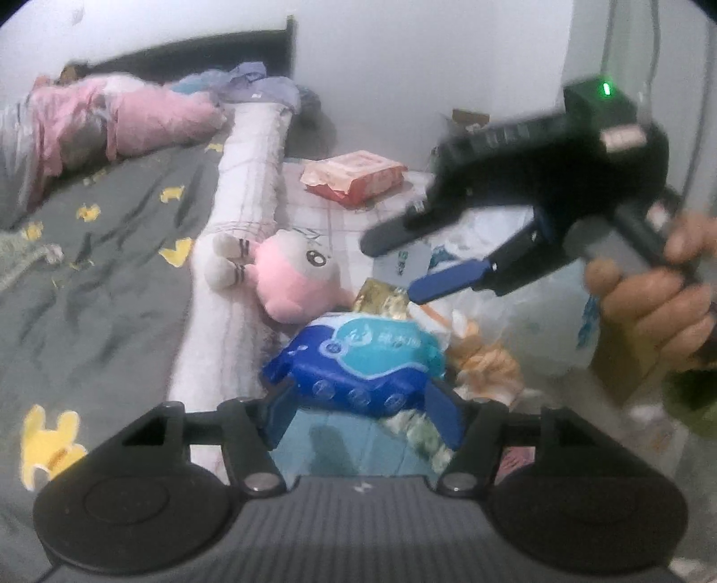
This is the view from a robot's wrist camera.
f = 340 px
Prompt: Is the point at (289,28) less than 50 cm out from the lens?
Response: No.

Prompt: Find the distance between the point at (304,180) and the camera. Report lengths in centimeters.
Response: 55.9 cm.

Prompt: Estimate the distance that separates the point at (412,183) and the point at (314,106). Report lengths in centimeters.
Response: 131.9 cm.

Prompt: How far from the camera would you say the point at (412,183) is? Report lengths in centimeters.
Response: 66.6 cm.

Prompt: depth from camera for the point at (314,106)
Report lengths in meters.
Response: 1.609 m.

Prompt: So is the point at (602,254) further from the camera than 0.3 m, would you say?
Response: No.

